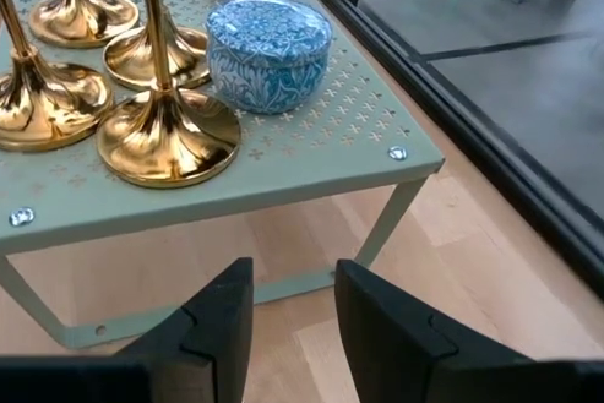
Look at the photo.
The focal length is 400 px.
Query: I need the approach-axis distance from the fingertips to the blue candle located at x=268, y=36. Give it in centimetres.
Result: 10.7
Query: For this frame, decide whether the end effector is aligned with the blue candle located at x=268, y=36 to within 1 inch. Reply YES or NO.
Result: NO
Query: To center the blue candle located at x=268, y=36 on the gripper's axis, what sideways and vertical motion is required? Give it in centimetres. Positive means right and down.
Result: (-0.7, -6.6)
